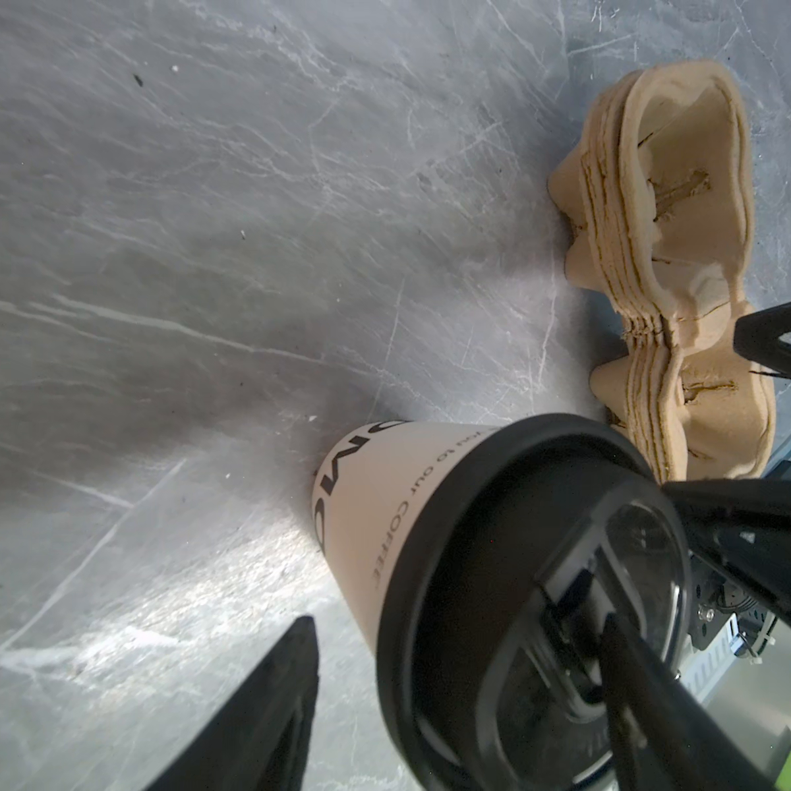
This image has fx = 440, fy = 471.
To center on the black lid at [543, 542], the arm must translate right.
